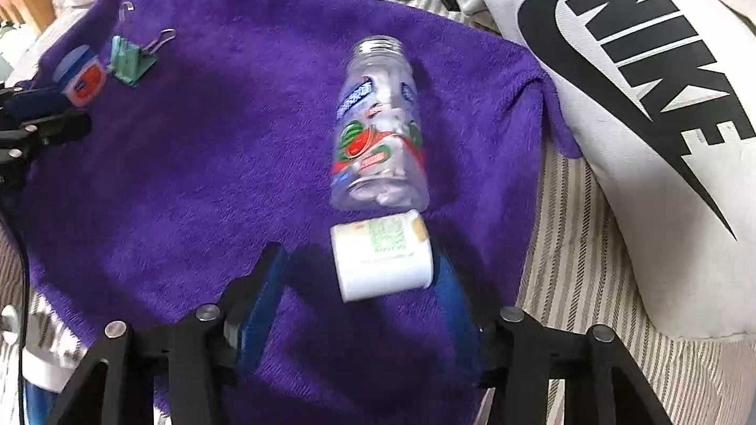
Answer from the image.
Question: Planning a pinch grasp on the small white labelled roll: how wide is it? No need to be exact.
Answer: 0.03 m

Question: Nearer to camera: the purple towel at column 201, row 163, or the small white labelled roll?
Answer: the small white labelled roll

